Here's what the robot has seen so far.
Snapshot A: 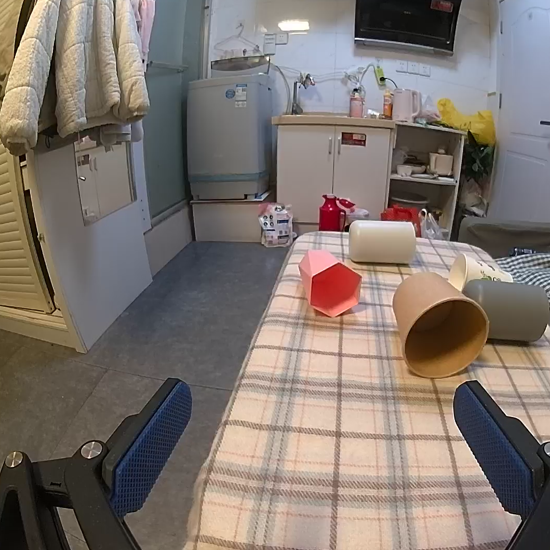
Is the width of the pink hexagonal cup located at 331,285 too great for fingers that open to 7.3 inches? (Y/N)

N.

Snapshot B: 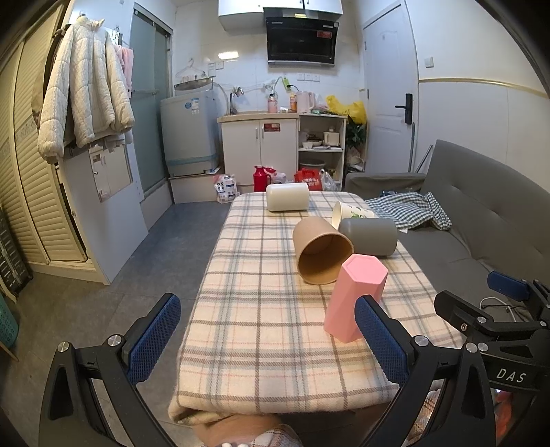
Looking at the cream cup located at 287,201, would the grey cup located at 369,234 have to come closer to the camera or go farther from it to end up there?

farther

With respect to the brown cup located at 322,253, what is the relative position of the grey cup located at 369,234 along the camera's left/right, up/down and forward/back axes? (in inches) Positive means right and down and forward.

(3.1, -1.3, -1.5)

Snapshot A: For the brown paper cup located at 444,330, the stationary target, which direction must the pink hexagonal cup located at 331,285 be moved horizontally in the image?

right

